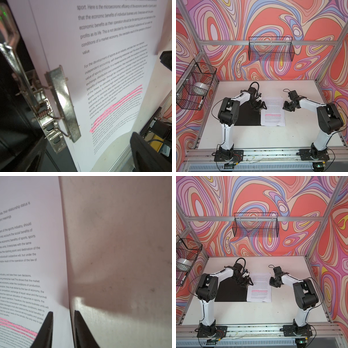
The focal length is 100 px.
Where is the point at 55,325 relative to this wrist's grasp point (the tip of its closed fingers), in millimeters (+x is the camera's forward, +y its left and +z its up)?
(32, 17, -30)

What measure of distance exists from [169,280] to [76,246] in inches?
2.96

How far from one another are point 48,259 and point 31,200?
6.0 centimetres

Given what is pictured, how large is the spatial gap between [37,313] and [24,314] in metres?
0.03

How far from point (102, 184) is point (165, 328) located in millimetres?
121

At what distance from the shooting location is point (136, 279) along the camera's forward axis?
0.304 feet

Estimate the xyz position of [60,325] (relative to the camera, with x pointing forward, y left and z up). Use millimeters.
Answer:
(122, 33, -76)

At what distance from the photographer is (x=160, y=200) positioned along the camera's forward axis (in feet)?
0.25

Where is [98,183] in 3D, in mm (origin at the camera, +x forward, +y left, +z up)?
(79, -9, 58)

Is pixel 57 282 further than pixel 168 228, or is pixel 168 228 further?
pixel 57 282

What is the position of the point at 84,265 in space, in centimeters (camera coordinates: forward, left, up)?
(9.8, 0.3, -0.3)

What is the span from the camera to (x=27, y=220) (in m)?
0.10

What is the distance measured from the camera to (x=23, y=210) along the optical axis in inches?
3.67

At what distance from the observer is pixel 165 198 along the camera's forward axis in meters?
0.08

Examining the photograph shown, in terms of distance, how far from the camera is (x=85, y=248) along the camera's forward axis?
93 mm

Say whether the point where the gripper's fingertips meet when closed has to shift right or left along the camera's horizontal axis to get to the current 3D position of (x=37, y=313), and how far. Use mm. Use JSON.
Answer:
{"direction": "left", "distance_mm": 44}

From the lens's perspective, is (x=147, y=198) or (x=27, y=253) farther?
(x=27, y=253)

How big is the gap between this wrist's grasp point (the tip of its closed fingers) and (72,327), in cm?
3.8

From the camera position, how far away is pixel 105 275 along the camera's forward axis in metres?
0.10

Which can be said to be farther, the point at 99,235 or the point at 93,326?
the point at 93,326

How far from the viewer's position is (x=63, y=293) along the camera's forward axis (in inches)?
4.32

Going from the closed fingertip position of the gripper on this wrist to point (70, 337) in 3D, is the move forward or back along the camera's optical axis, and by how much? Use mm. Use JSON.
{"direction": "forward", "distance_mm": 31}

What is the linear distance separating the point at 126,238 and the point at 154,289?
4.4 cm

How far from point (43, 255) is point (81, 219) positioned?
2.14 inches

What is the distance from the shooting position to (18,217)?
96 mm
